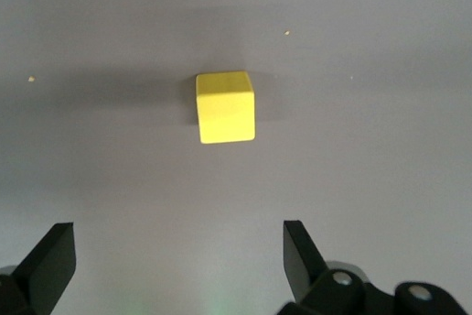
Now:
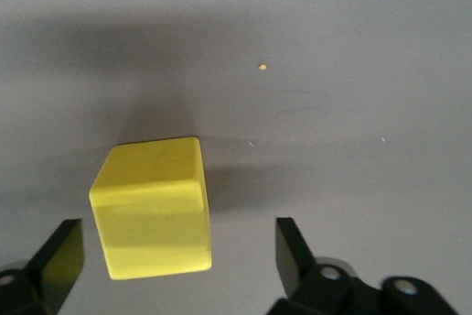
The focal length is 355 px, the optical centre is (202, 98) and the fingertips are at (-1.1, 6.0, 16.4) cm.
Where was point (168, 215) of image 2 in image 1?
[235, 109]
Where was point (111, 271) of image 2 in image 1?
[202, 138]
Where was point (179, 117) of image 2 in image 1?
[237, 59]
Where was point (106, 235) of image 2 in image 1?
[202, 118]
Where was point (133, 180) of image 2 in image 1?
[217, 91]
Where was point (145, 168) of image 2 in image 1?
[222, 85]
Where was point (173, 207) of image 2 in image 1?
[238, 105]
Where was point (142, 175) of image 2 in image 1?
[221, 89]
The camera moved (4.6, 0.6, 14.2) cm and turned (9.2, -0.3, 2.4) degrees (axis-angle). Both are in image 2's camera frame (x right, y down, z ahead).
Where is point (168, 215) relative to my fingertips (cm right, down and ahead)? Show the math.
Match in image 1: (235, 109)
Lens distortion: small
Without the rotation = (235, 109) rotated by (-9.2, 0.3, -2.4) degrees = (239, 165)
Parallax in x = 239 - 168 = 71 px
Pixels from centre = 239 - 202 = 37 px
Depth = (focal length * move right - pixels from centre * move ahead) / parallax = (355 * 4.6 - 37 * 14.2) / 71 = (1633 - 525.4) / 71 = 1107.6 / 71 = 15.6 cm
Right of the camera = (x - centre x) * depth / focal length = (168 - 202) * 15.6 / 355 = -1.5 cm
Down from the camera = (y - centre y) * depth / focal length = (215 - 98) * 15.6 / 355 = 5.1 cm
Offset = (right, down, depth) - fingertips = (-1.5, 5.1, 15.6) - (-1.1, 6.0, 16.4) = (-0.4, -0.9, -0.8) cm
If I closed now, would that point be between the fingertips? yes
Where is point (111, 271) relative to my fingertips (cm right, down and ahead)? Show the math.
Match in image 1: (202, 138)
Lens distortion: small
Without the rotation = (202, 138) rotated by (-9.2, 0.3, -2.4) degrees = (207, 197)
Parallax in x = 207 - 111 = 96 px
Pixels from centre = 207 - 202 = 5 px
Depth = (focal length * move right - pixels from centre * move ahead) / parallax = (355 * 4.6 - 5 * 14.2) / 96 = (1633 - 71) / 96 = 1562 / 96 = 16.3 cm
Right of the camera = (x - centre x) * depth / focal length = (111 - 202) * 16.3 / 355 = -4.2 cm
Down from the camera = (y - centre y) * depth / focal length = (271 - 98) * 16.3 / 355 = 7.9 cm
Offset = (right, down, depth) - fingertips = (-4.2, 7.9, 16.3) - (-1.1, 6.0, 16.4) = (-3.1, 1.9, -0.1) cm
If I closed now, would that point be between the fingertips? no
